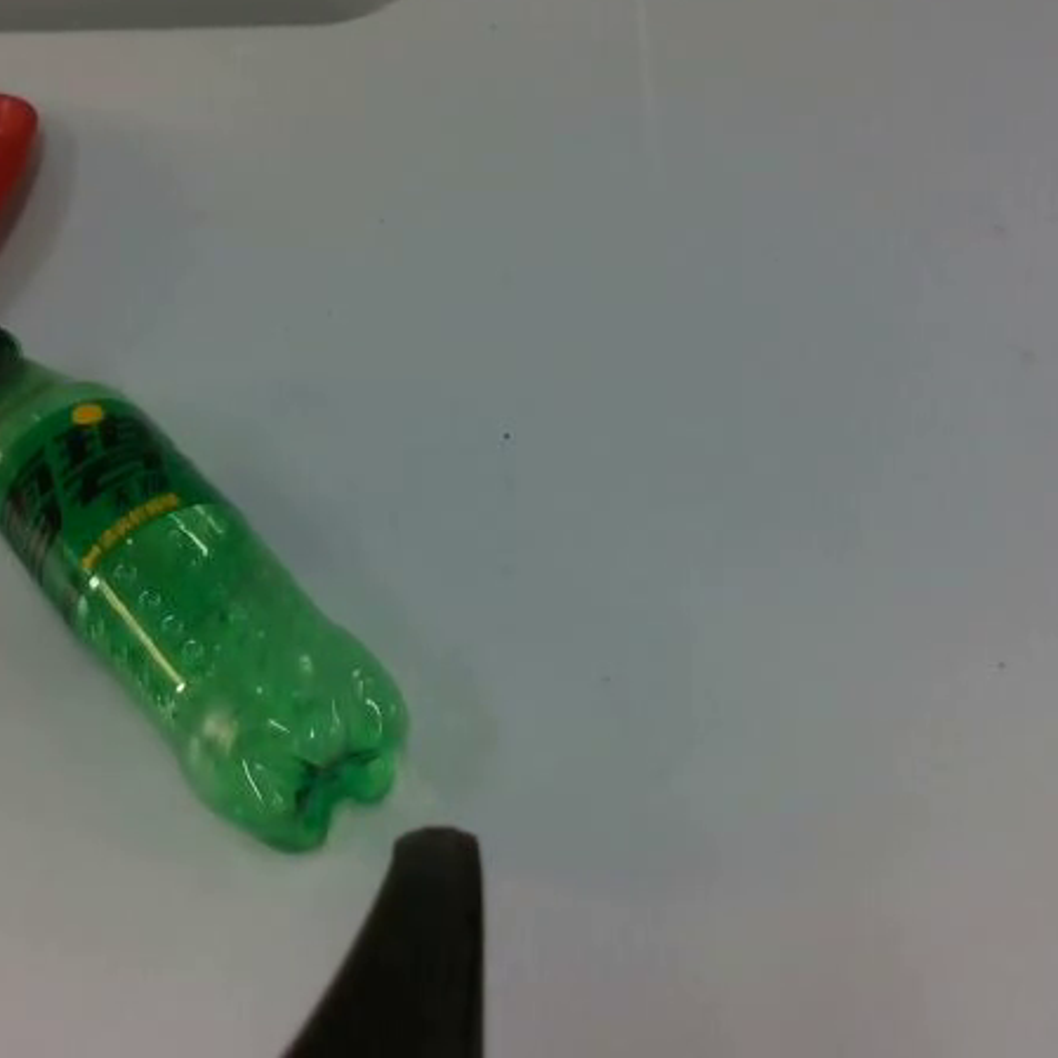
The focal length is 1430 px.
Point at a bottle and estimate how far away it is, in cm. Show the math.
Location: (281, 717)
Edges: (81, 635), (224, 503)
Size in the image = √((224 - 81)² + (635 - 503)²) = 195 px
True size ≈ 6.0 cm
Depth = focal length × true size / size in the image = 1430 × 6.0 / 195 = 44.0 cm
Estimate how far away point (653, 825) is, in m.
0.427
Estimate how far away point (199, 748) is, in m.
0.418
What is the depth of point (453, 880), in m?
0.105
